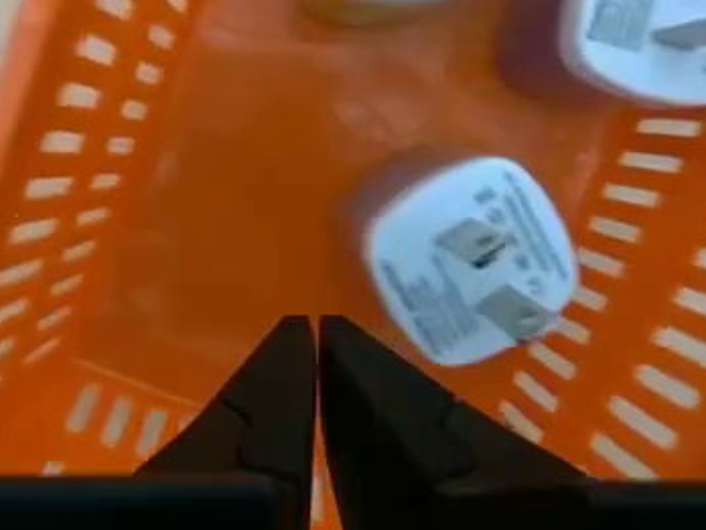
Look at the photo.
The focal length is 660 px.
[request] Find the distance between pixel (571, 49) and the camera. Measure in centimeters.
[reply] It's about 10.7 centimeters away.
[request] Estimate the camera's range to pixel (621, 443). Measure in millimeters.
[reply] About 119 millimeters.
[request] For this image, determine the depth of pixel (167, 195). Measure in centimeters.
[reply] The depth is 13.2 centimeters.
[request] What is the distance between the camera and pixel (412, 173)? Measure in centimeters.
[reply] Looks like 11.8 centimeters.
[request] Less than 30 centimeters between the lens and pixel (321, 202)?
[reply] yes
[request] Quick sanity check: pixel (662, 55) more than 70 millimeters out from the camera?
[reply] yes
